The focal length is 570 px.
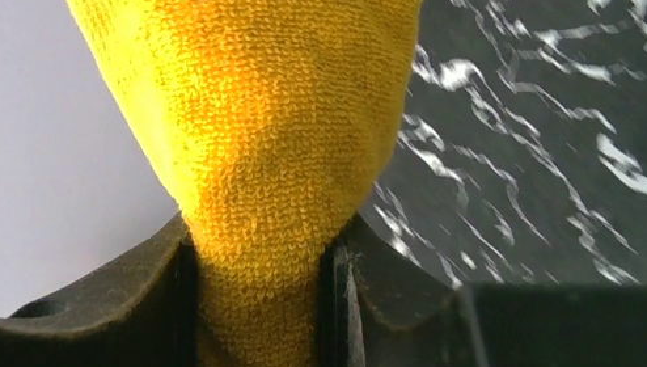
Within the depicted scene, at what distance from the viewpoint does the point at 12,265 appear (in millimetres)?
603

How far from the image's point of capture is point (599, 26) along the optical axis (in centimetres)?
28.8

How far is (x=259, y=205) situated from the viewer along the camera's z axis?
9.8cm

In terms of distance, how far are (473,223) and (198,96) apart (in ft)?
1.00

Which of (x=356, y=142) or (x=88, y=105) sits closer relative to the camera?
(x=356, y=142)

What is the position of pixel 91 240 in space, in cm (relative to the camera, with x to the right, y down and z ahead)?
(-26.2, 6.4, 63.2)

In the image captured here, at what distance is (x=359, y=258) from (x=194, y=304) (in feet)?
0.10

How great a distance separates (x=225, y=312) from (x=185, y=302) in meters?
0.01

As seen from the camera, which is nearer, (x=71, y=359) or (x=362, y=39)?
(x=71, y=359)

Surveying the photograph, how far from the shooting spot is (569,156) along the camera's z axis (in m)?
0.31

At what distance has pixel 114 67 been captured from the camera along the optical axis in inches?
4.21

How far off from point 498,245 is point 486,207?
0.02 m

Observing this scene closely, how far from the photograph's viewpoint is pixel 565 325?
0.04 m

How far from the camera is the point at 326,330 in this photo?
101mm

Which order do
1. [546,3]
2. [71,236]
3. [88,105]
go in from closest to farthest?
1. [546,3]
2. [88,105]
3. [71,236]

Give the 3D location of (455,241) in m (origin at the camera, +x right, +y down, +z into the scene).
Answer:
(0.087, 0.038, 0.388)

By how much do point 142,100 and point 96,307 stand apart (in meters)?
0.04

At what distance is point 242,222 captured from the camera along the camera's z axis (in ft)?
0.32

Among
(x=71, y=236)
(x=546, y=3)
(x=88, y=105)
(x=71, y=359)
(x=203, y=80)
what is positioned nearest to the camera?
(x=71, y=359)

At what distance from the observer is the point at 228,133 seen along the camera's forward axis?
0.311 ft

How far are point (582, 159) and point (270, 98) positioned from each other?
0.844ft

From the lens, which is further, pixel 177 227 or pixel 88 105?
pixel 88 105

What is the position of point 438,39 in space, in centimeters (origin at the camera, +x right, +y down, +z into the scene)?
(7.6, -9.6, 37.6)
